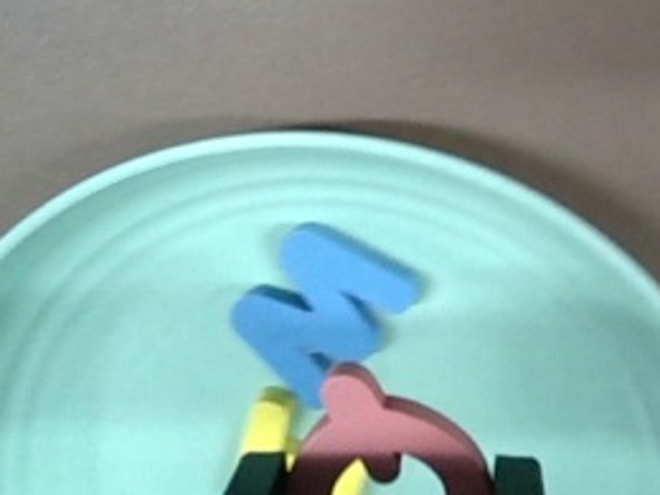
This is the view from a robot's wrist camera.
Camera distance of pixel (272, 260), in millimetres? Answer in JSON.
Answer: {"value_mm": 228}
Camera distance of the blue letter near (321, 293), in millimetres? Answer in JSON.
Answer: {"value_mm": 225}
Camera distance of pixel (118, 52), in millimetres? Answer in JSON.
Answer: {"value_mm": 228}
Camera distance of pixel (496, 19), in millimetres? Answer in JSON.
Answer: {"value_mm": 211}
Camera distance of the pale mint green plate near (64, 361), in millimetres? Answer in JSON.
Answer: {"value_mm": 243}
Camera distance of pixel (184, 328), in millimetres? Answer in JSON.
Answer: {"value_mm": 238}
